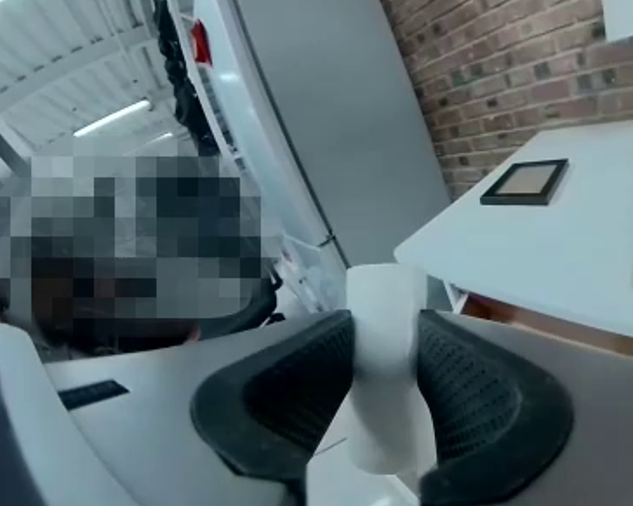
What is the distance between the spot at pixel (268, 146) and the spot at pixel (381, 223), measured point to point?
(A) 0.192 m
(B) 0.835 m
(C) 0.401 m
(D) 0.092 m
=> (C) 0.401 m
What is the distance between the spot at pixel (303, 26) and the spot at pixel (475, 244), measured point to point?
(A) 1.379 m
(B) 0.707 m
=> (B) 0.707 m
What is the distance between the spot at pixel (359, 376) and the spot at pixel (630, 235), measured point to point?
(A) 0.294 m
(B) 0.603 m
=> (A) 0.294 m
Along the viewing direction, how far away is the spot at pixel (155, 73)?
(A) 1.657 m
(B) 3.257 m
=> (B) 3.257 m
